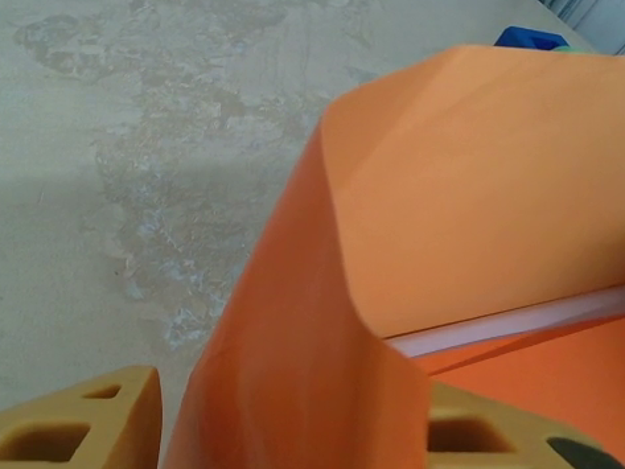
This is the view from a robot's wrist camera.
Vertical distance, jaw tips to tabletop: 15.1cm
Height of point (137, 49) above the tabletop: 0.0cm
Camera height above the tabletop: 24.1cm
